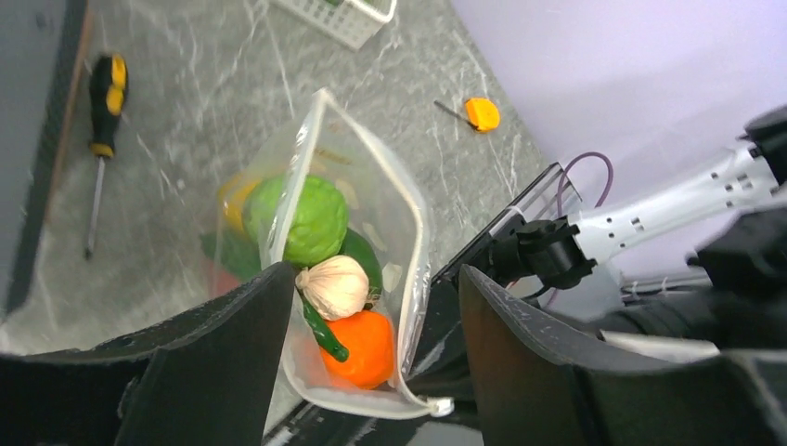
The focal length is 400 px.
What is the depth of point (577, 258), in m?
0.486
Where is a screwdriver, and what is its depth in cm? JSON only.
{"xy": [100, 139], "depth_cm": 36.5}
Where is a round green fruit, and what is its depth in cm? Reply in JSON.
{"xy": [310, 218], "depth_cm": 26.7}
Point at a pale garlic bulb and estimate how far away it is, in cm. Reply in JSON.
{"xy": [335, 287], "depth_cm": 27.4}
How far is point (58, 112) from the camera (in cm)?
14.0
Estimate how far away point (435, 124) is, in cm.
63.5
